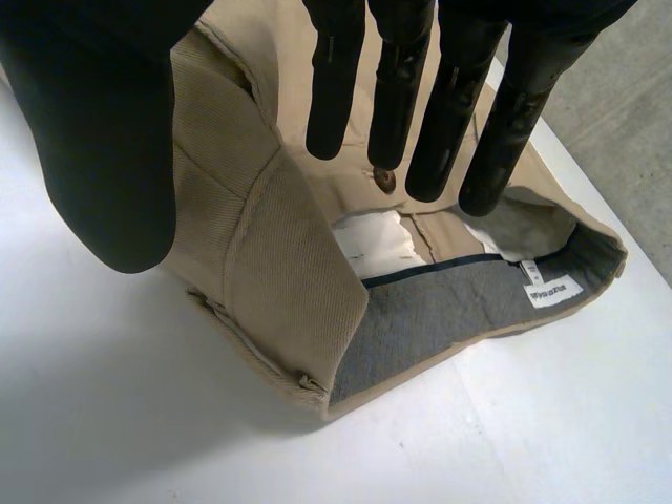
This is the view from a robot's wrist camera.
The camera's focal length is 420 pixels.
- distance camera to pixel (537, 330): 37.9 centimetres
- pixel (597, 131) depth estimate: 63.3 centimetres
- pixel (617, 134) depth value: 61.4 centimetres
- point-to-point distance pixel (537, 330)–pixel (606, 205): 35.1 centimetres
